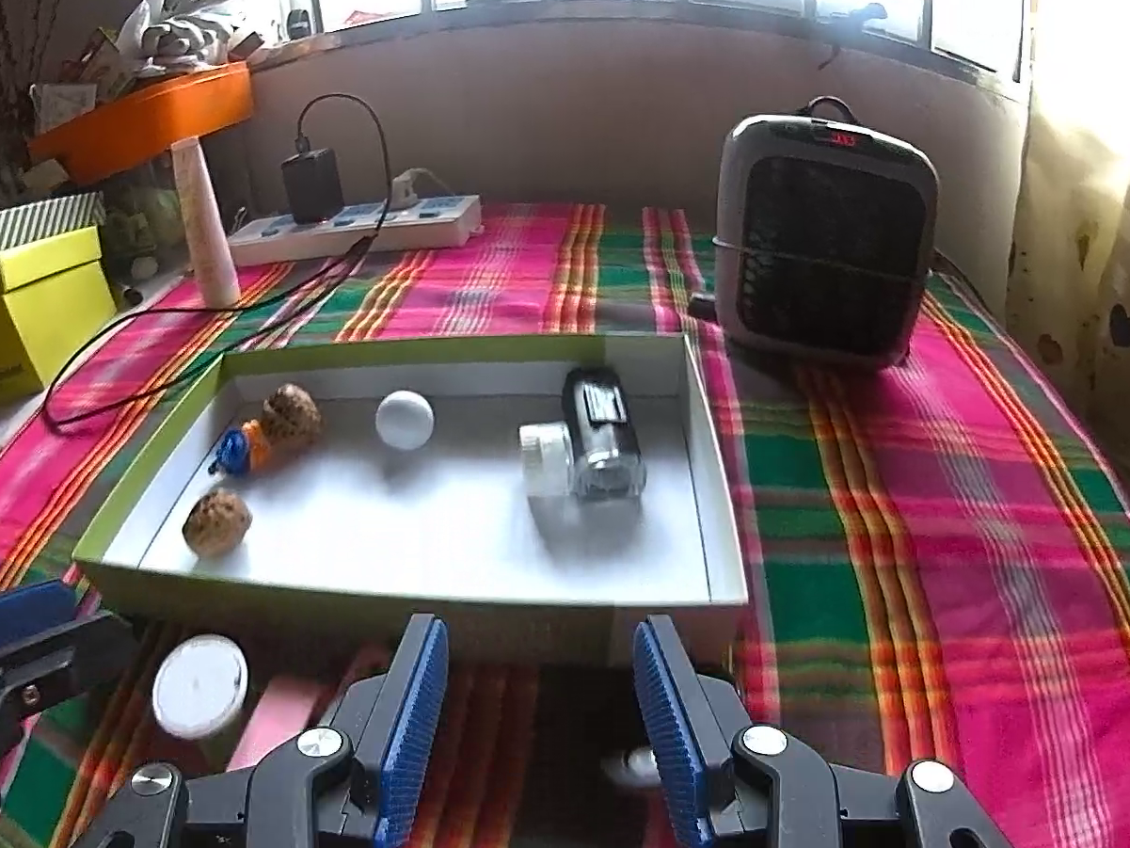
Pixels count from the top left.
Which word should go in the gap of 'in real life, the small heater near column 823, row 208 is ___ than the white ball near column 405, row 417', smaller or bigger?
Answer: Bigger
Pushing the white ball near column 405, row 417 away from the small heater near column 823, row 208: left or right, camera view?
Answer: Left
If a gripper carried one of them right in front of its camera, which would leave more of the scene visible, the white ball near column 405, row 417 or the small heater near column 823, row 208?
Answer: The white ball
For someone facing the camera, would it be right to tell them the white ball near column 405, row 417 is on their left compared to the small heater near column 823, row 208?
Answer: No
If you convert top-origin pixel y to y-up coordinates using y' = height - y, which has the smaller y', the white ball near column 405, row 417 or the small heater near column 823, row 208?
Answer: The white ball
